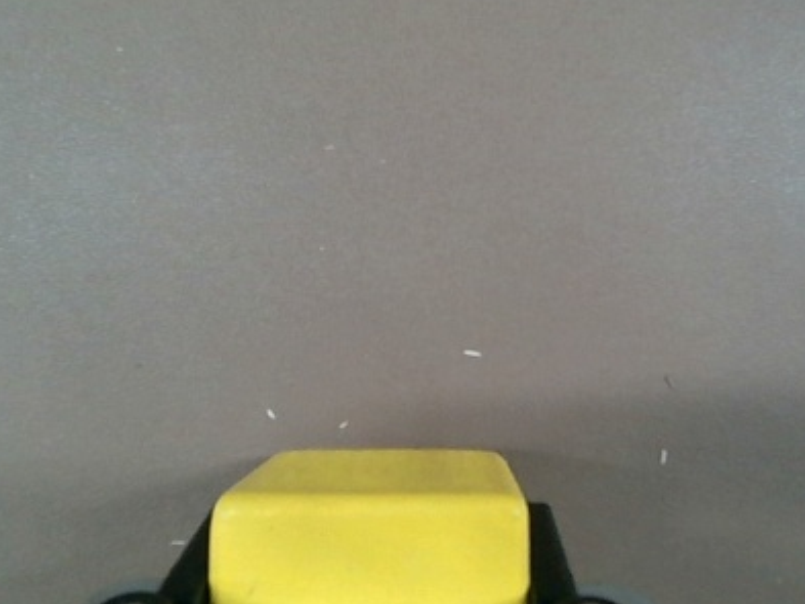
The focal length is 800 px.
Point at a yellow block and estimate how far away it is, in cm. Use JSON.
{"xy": [373, 568], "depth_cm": 11.6}
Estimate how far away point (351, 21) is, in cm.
18.2
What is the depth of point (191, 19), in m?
0.180
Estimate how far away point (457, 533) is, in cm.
11.7
